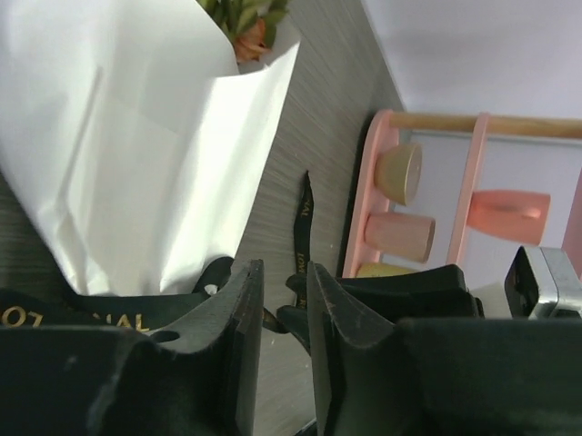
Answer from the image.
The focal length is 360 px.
- Ranking point (146, 27) and point (79, 156) by distance from the camera, which comes out farther? Use a full sentence.
- Comparing point (79, 156) and point (146, 27), the more distant object is point (146, 27).
- Which one is farther, camera-wise: point (522, 229) or point (419, 94)? Use a full sentence.
- Comparing point (522, 229) with point (419, 94), the object at greater depth is point (419, 94).
- Which is closer to where the photo was taken from, point (560, 130) or point (15, 237)? Use a full sentence.
- In this photo, of point (560, 130) and point (15, 237), the one closer to the camera is point (15, 237).
